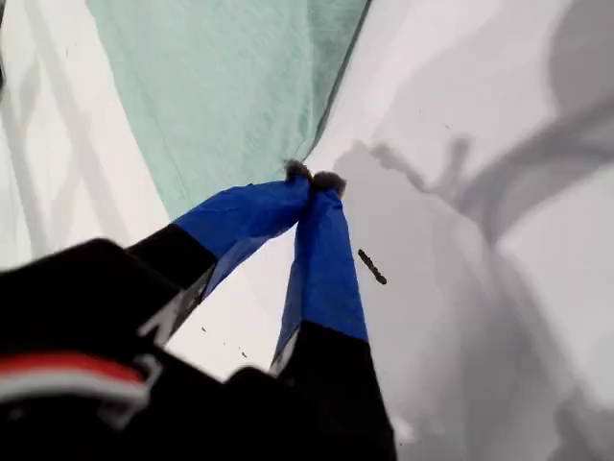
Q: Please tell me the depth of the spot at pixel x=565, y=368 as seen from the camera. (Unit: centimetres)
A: around 13.5 cm
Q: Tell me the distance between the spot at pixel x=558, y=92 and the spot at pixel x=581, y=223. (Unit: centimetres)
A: around 3.6 cm
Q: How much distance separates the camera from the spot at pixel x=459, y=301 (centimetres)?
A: around 15.6 cm
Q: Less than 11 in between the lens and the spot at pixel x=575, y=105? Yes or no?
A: yes
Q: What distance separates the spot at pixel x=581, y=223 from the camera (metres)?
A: around 0.127 m
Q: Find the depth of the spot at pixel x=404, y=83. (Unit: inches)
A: around 6.3 in
